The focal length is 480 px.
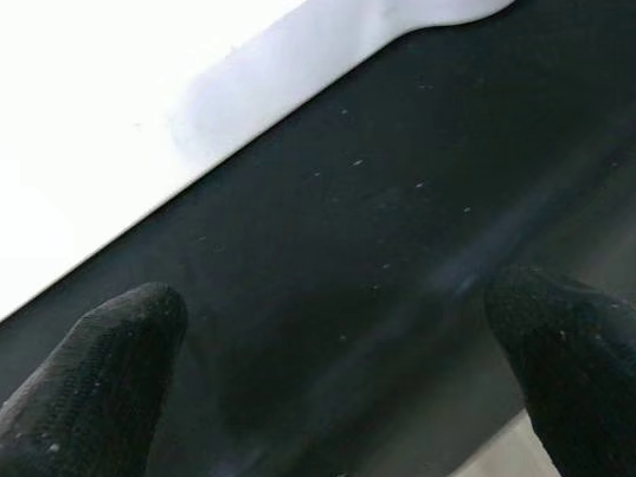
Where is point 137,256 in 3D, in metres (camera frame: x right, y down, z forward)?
(-0.062, 0.006, 0.165)

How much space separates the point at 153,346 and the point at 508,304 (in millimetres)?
64

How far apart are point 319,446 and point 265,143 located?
10.5 centimetres

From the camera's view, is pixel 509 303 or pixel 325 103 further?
pixel 325 103

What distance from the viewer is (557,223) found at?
149 mm

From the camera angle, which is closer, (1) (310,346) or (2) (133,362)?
(2) (133,362)

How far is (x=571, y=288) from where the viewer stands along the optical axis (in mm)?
80

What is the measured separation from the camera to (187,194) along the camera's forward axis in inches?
6.82

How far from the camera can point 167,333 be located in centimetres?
8.8

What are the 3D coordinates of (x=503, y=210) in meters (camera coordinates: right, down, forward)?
(0.057, -0.009, 0.151)

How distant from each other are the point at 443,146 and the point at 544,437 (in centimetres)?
10.9

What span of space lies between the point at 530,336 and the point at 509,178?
86 millimetres

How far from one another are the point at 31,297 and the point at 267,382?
9.4 cm

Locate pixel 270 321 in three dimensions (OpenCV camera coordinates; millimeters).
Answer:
(-14, 25, 145)

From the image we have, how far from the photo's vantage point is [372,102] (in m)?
0.18

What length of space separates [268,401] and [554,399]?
77 millimetres

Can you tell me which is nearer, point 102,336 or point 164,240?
point 102,336

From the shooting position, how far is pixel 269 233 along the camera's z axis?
162mm

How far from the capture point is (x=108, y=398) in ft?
0.22

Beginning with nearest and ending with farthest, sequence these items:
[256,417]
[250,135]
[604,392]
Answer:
[604,392]
[256,417]
[250,135]

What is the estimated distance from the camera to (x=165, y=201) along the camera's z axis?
17.7 centimetres

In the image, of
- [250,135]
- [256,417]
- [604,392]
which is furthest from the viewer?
[250,135]

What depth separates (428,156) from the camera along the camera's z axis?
0.17 meters
